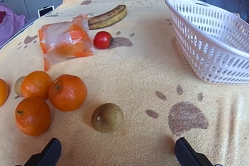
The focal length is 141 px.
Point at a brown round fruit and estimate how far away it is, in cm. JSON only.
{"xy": [107, 118], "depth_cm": 11.5}
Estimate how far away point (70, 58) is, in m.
0.207
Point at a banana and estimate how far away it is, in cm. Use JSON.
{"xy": [109, 16], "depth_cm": 24.3}
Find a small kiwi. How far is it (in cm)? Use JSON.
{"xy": [19, 85], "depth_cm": 15.2}
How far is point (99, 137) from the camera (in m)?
0.126
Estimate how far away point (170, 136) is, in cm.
12.0
